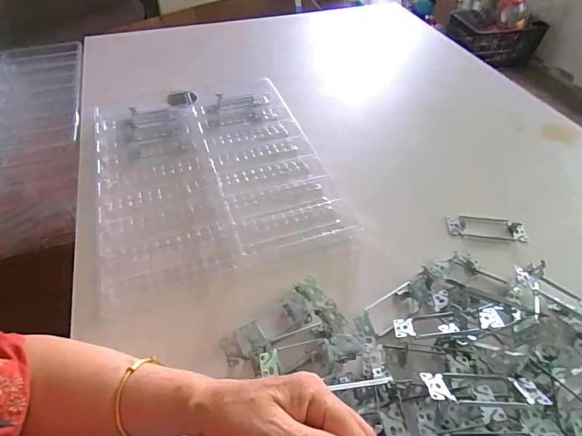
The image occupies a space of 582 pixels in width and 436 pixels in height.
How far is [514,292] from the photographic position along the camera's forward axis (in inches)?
18.33

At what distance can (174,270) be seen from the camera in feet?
1.535

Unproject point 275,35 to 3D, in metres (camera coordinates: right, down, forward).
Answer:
(-0.045, -0.506, 1.005)

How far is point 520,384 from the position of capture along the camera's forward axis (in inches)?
14.15

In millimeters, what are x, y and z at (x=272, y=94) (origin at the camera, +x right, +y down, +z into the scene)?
(-37, -245, 723)

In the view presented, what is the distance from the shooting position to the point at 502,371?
37.8 centimetres

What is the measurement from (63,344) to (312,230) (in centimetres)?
31.8

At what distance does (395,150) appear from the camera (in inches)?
25.40

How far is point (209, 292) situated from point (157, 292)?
2.53 inches

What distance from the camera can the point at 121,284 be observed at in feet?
1.487

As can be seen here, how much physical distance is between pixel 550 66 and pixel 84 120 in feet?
7.886

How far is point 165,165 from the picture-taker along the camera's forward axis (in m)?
0.594

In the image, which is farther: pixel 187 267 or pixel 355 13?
pixel 355 13

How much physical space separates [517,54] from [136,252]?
2.404 meters

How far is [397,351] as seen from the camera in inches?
15.59

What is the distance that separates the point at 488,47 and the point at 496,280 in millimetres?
2096

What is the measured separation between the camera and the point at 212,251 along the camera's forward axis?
491mm

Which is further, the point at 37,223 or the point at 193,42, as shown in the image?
the point at 193,42

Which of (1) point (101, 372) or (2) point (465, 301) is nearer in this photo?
(1) point (101, 372)

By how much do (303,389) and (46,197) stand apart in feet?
2.386

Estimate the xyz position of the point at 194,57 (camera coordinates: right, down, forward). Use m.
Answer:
(-0.277, -0.459, 1.027)

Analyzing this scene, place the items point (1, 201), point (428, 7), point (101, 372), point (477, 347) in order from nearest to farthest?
point (101, 372) → point (477, 347) → point (1, 201) → point (428, 7)

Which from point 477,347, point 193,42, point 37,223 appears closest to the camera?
point 477,347
